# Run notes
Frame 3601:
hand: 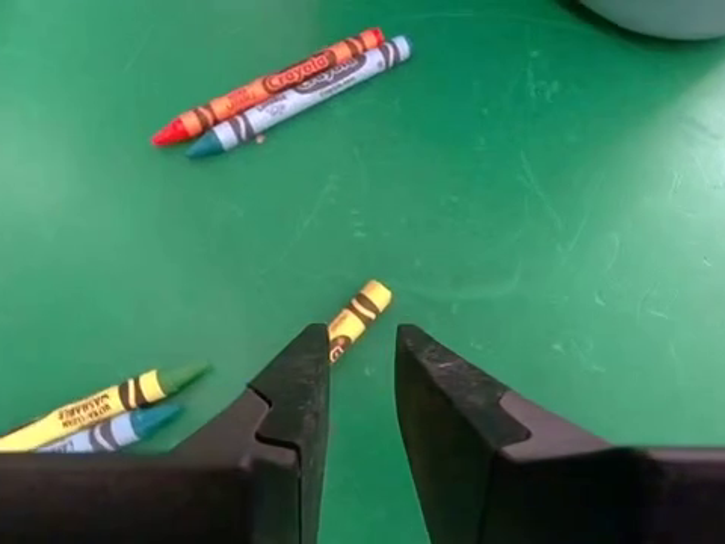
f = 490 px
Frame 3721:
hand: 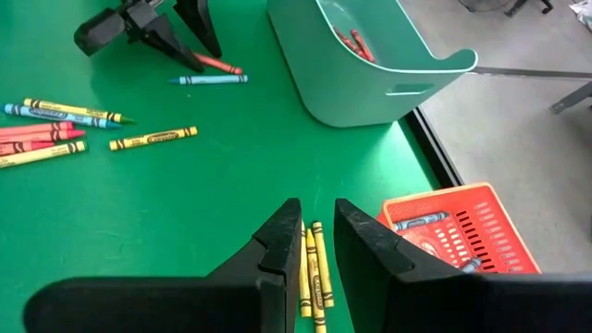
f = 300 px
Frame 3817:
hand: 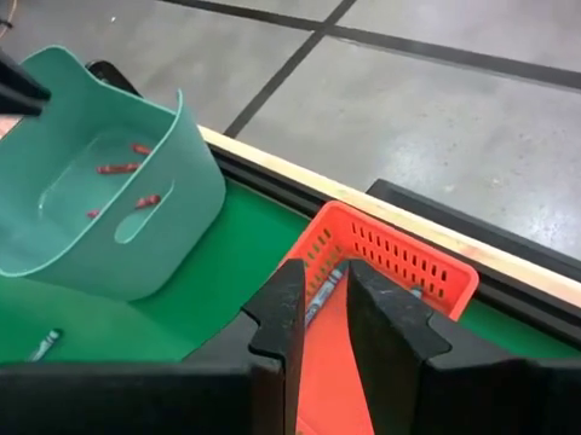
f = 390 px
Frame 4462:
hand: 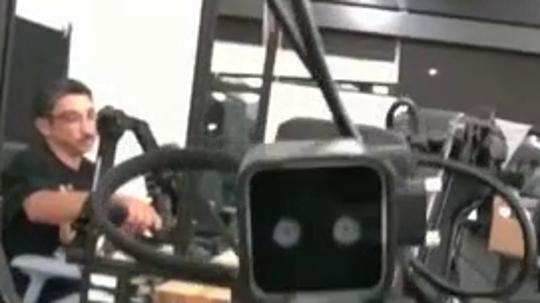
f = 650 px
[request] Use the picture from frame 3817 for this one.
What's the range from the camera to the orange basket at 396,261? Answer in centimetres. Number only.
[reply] 27.4
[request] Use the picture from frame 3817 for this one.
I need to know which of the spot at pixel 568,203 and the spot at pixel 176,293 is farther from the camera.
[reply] spot at pixel 568,203
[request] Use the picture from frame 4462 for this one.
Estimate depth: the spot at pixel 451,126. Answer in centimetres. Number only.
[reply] 49.7
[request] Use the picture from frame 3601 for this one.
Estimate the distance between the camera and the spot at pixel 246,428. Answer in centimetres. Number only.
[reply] 6.3
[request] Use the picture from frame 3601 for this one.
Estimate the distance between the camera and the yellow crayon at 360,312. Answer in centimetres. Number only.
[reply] 14.4
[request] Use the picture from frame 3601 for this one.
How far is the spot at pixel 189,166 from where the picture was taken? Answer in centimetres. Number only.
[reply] 16.8
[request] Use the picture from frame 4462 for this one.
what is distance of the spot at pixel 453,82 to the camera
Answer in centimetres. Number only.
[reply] 468.5
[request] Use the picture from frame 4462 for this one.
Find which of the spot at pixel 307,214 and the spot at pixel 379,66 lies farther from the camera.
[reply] spot at pixel 379,66
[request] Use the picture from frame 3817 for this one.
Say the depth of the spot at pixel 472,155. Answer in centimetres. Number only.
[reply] 125.8
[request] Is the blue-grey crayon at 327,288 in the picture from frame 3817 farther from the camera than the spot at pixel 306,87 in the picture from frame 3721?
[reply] no
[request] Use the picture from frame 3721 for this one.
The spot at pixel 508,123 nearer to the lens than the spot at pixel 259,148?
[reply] no
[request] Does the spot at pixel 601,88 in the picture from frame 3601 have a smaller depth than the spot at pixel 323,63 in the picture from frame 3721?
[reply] yes
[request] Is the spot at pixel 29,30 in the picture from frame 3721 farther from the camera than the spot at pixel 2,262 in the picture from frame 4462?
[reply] no
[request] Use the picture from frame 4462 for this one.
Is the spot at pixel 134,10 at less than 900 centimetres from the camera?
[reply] yes
